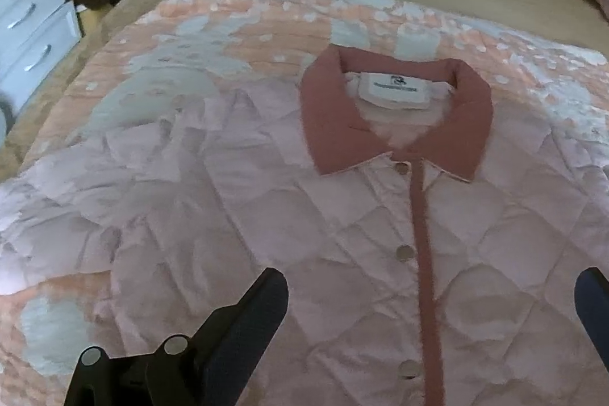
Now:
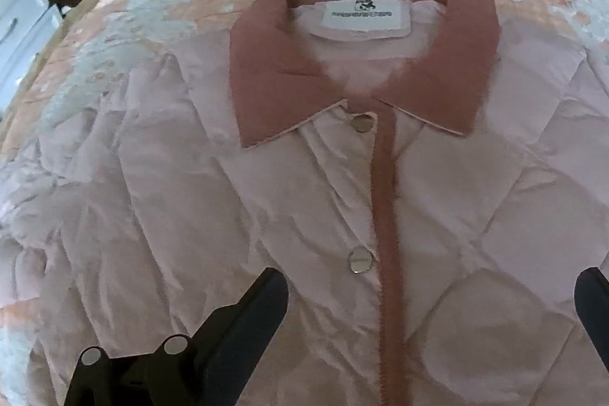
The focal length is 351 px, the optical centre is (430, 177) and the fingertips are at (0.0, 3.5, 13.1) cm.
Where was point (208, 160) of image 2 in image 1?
[289, 180]
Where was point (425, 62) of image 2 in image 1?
[442, 131]
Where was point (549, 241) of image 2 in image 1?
[521, 249]
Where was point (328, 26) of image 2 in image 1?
[372, 94]
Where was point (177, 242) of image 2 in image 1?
[269, 235]
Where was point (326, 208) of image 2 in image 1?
[382, 219]
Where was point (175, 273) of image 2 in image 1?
[269, 256]
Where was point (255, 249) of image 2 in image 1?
[331, 242]
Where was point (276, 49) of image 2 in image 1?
[338, 107]
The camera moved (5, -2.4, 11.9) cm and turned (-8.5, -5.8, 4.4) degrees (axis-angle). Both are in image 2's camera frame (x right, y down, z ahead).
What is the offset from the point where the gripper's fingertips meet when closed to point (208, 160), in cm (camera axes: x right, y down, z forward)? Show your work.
Same point in image 1: (289, 180)
Lens distortion: too large to triangulate
Estimated depth ≈ 20.3 cm
Right of the camera ≈ -15.0 cm
Down from the camera ≈ -1.1 cm
From the fingertips = (right, down, depth) − fingertips = (-15.0, -1.1, 20.3) − (0.0, 3.5, 13.1) = (-15.0, -4.6, 7.2) cm
Is that point where the fingertips would close? no
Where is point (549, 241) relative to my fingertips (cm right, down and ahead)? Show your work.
Same point in image 1: (521, 249)
Lens distortion: small
Without the rotation = (521, 249) rotated by (8.5, 5.8, -4.4) degrees = (561, 189)
Disparity in y = 189 − 241 = -52 px
Pixels from centre = 189 − 177 = 12 px
Depth = (focal length × move down − pixels from centre × move ahead) / disparity = (351 × (-2.4) − 12 × 11.9) / (-52) = (-842.4 − 142.8) / (-52) = -985.2 / (-52) = 18.9 cm
Right of the camera ≈ 6.8 cm
Down from the camera ≈ 3.6 cm
From the fingertips = (right, down, depth) − fingertips = (6.8, 3.6, 18.9) − (0.0, 3.5, 13.1) = (6.8, 0.1, 5.8) cm
Is that point where the fingertips would close? no
